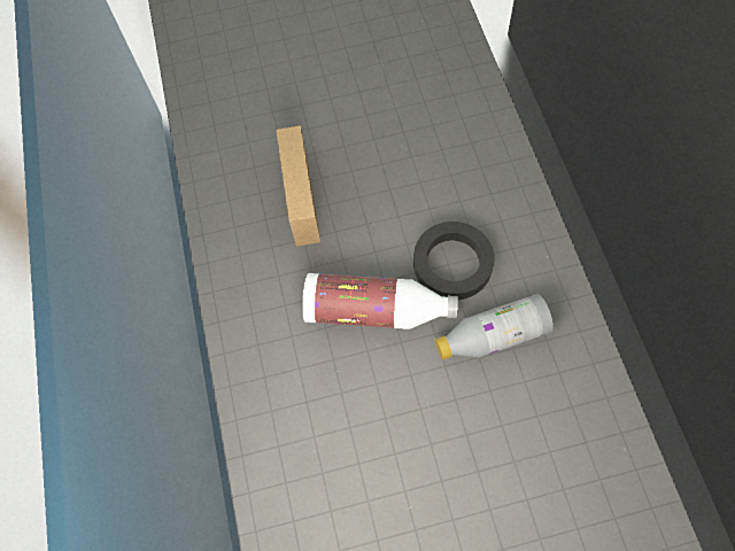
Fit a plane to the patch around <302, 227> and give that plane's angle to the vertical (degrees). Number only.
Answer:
0
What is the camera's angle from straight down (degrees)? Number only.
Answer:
25
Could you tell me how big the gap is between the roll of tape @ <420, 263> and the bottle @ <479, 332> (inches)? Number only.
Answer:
1.5
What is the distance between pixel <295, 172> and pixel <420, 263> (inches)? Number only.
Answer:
8.6
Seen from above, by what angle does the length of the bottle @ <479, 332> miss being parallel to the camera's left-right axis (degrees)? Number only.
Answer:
19
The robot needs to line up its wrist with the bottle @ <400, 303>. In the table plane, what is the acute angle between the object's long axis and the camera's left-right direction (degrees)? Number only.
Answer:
5
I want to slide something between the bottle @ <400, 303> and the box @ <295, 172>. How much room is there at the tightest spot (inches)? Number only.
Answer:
2.6
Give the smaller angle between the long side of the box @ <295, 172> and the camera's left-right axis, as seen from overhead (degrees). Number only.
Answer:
80
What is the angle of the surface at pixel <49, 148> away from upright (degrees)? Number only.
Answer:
0
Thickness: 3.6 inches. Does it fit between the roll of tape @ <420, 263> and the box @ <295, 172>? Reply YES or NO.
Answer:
YES.
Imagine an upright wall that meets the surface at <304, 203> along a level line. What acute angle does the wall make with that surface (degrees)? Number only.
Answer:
90
